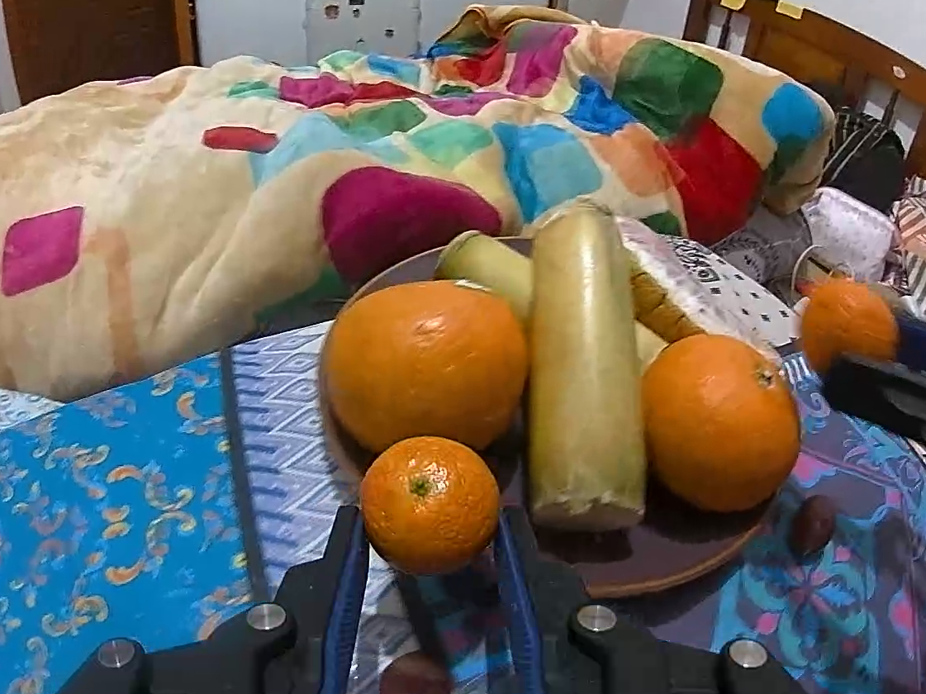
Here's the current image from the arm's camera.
> Suppose a toy car drives from the brown round plate at (672, 563) straight to the photo's left side. Does it have to cross the middle of the photo?
Yes.
> Would the part of the brown round plate at (672, 563) survive a crop that discards the right half of the image?
No.
